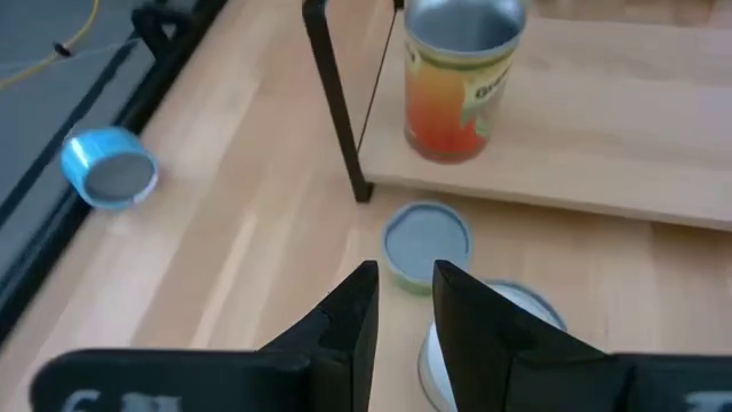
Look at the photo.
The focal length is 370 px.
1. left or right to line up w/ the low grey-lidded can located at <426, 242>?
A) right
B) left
A) right
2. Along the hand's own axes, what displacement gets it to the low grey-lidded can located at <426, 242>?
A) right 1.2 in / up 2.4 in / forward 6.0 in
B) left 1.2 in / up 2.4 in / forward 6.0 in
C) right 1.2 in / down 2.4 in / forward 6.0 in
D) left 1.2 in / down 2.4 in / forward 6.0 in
C) right 1.2 in / down 2.4 in / forward 6.0 in
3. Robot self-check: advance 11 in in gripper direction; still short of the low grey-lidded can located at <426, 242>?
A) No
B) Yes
A) No
